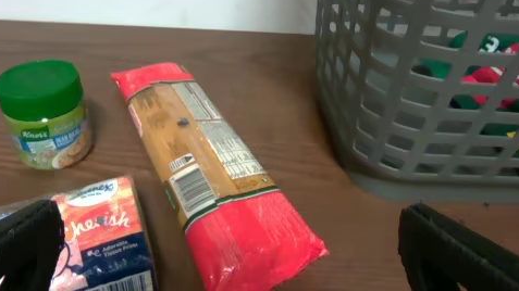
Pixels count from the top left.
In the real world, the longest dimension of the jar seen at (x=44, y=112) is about 10 centimeters.
